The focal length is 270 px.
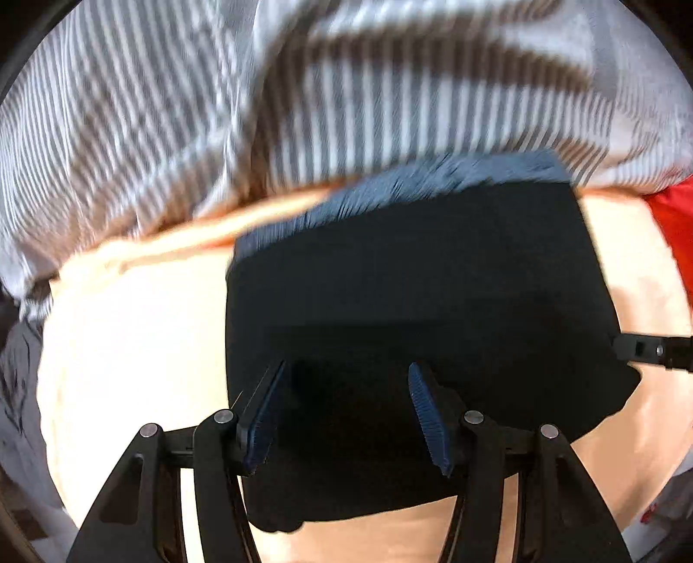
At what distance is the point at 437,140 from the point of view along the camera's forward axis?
184 millimetres

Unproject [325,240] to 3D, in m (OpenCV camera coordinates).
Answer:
(-0.013, -0.033, 0.173)

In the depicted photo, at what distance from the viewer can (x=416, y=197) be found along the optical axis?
6.59 inches

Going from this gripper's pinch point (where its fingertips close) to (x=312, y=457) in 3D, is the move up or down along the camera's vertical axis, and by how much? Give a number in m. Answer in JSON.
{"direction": "down", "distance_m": 0.050}

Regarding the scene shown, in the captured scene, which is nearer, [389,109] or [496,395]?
[496,395]

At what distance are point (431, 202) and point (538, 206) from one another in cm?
8.0

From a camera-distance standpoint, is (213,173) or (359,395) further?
(213,173)

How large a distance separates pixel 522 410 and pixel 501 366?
1.08 inches

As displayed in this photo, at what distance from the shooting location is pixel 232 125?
0.535ft

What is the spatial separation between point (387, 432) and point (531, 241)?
0.459 ft

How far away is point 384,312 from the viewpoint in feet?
0.460

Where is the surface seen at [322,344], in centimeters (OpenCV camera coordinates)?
(-1.3, 2.9, 14.1)

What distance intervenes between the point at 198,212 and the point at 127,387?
17.3 centimetres

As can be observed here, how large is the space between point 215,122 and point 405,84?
0.477ft

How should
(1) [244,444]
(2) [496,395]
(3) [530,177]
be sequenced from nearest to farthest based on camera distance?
(1) [244,444] → (2) [496,395] → (3) [530,177]

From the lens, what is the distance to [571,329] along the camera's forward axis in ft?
0.366

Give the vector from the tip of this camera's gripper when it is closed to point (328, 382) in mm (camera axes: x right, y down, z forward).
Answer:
(-9, 12, 0)

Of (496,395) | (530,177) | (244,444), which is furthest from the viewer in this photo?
(530,177)

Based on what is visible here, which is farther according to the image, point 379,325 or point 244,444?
point 379,325

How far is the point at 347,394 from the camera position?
12.7 centimetres

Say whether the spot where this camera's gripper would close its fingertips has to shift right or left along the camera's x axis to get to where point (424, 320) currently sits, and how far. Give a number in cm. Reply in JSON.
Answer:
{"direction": "right", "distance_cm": 4.1}

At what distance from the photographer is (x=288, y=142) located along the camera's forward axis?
18.5 cm

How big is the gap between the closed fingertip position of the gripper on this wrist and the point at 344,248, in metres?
0.071

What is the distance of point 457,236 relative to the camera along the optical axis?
0.147 m

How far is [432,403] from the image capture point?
0.278ft

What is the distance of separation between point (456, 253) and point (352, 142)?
122 millimetres

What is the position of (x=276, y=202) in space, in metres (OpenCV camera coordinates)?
(-0.061, -0.076, 0.218)
